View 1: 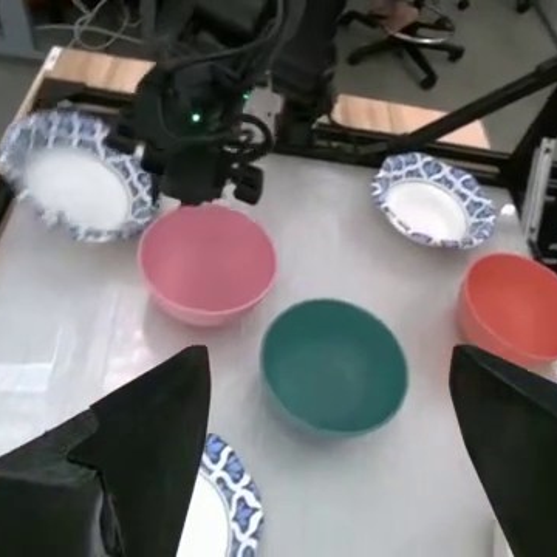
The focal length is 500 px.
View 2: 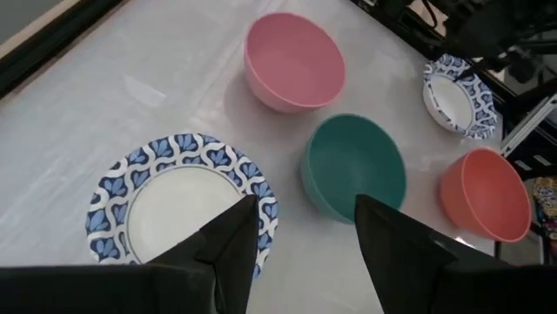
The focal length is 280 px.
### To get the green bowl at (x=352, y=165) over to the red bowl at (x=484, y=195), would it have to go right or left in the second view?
right

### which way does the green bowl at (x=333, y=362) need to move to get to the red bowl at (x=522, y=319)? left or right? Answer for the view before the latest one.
right

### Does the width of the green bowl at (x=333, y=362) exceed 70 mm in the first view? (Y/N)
Y

